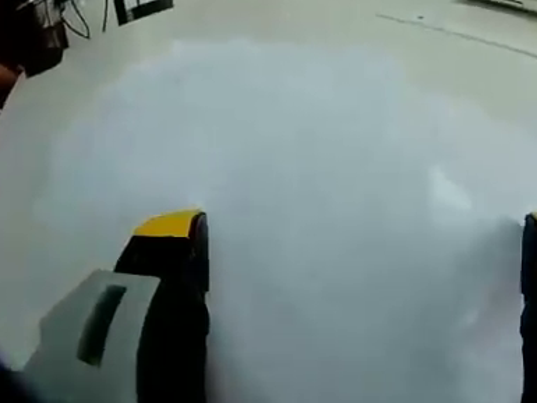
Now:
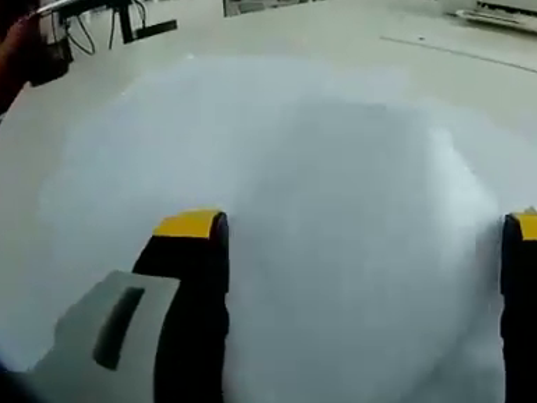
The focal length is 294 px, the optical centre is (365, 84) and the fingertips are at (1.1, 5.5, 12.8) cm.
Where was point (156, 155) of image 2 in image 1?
[145, 150]
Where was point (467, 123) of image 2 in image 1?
[467, 114]
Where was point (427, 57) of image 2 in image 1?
[427, 41]
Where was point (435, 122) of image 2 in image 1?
[435, 112]
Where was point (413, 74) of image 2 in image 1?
[413, 60]
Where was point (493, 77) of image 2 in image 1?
[491, 62]
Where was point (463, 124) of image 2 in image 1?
[462, 115]
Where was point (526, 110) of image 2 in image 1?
[524, 102]
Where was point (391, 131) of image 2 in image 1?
[388, 123]
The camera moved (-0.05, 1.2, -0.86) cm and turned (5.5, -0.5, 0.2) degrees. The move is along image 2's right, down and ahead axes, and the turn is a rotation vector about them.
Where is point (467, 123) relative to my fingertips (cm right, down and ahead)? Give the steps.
In image 1: (467, 114)
Lens distortion: small
Without the rotation = (467, 114) rotated by (-5.5, 0.5, -0.2) degrees = (472, 143)
Shift in y = 143 - 123 = 20 px
Pixels from centre = 143 - 84 = 59 px
Depth = (focal length × move down - pixels from centre × move ahead) / shift = (294 × 1.2 - 59 × (-0.86)) / 20 = (352.8 - (-50.74)) / 20 = 403.54 / 20 = 20.2 cm
Right of the camera ≈ 7.4 cm
Down from the camera ≈ 2.8 cm
From the fingertips = (right, down, depth) - fingertips = (7.4, 2.8, 20.2) - (1.1, 5.5, 12.8) = (6.3, -2.7, 7.4) cm
Between the fingers? no
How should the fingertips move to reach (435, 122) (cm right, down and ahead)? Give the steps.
In image 1: (435, 112)
Lens distortion: small
Without the rotation = (435, 112) rotated by (-5.5, 0.5, -0.2) degrees = (439, 141)
Shift in y = 141 - 122 = 19 px
Pixels from centre = 141 - 84 = 57 px
Depth = (focal length × move down - pixels from centre × move ahead) / shift = (294 × 1.2 - 57 × (-0.86)) / 19 = (352.8 - (-49.02)) / 19 = 401.82 / 19 = 21.1 cm
Right of the camera ≈ 5.2 cm
Down from the camera ≈ 2.8 cm
From the fingertips = (right, down, depth) - fingertips = (5.2, 2.8, 21.1) - (1.1, 5.5, 12.8) = (4.1, -2.7, 8.3) cm
Between the fingers? no
